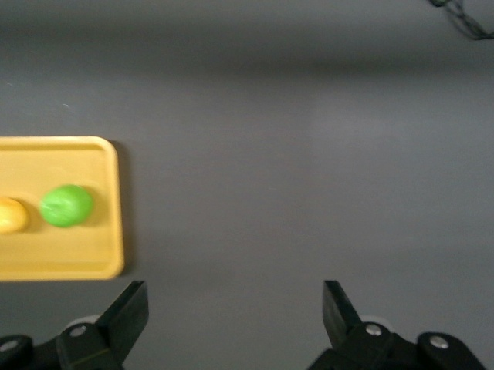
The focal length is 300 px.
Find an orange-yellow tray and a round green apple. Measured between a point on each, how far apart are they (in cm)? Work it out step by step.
Orange-yellow tray: pixel (36, 165), depth: about 55.1 cm
Round green apple: pixel (65, 207), depth: about 50.2 cm
Offset in the image plane: about 11.4 cm
Depth offset = 55.1 - 50.2 = 4.9 cm
Distance = sqrt(offset in the image plane^2 + depth offset^2) = sqrt(11.4^2 + 4.9^2) = 12.4 cm
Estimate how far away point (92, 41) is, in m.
0.53
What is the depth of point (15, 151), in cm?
54.7
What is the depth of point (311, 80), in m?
0.55
